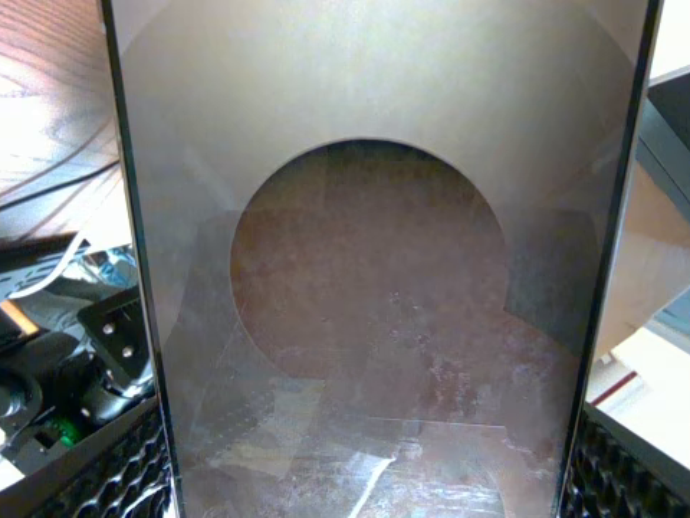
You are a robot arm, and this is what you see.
Kindly provide the distance between the spot at (40, 353) and the spot at (177, 209). [centimetres]
Around 43.7 cm
Order the spot at (661, 295) and the spot at (153, 125) by distance to the camera: which is closest?
The spot at (153, 125)
Tell me the depth offset from the spot at (177, 209) to the spot at (40, 353). [centimetres]
Around 35.1 cm
hey which is further back, the spot at (262, 279) or the spot at (13, 428)
The spot at (13, 428)
I need to know if the spot at (35, 78) is closer than 52 cm to the camera. Return a boolean.
True
